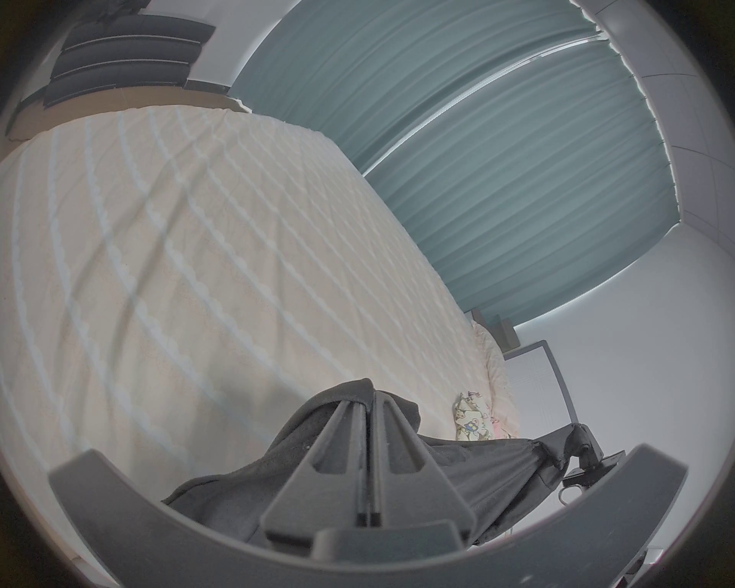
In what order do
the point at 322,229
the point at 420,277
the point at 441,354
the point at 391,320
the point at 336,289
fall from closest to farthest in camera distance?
the point at 336,289 → the point at 322,229 → the point at 391,320 → the point at 441,354 → the point at 420,277

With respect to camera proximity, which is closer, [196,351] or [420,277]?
[196,351]

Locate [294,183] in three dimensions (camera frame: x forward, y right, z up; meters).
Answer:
(0.477, -0.195, 0.299)

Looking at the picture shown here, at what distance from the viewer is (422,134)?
104.4 cm

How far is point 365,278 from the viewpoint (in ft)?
1.721

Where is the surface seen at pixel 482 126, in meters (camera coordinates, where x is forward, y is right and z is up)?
(0.902, 0.727, 1.054)

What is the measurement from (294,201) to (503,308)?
1.834 m

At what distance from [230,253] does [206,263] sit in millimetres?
43

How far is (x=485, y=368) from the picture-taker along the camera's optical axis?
3.322ft

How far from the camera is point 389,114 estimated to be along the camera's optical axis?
1.013 metres

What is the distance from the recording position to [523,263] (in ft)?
4.224

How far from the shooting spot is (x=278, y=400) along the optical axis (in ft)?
0.739

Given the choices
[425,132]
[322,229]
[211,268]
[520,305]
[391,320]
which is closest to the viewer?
[211,268]

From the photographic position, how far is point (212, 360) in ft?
0.618

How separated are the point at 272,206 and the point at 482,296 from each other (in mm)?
1680

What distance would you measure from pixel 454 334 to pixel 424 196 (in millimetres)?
955

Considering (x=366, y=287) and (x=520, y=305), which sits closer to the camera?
(x=366, y=287)

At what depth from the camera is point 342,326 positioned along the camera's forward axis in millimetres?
379

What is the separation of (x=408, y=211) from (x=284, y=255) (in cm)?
122.6

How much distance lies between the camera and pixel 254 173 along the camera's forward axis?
37.4 cm

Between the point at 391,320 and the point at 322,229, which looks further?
the point at 391,320

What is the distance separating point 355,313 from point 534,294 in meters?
1.756

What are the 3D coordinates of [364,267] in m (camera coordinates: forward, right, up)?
(0.548, -0.007, 0.074)
